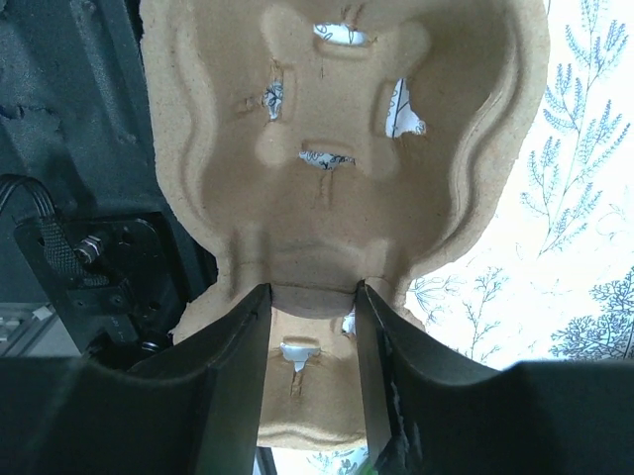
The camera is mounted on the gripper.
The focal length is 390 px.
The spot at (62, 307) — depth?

~201 mm

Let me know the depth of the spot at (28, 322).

~743 mm

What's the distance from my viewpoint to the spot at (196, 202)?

~122 mm

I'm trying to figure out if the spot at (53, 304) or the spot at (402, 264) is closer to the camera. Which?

the spot at (402, 264)

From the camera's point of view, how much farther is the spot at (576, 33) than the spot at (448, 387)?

~87 mm

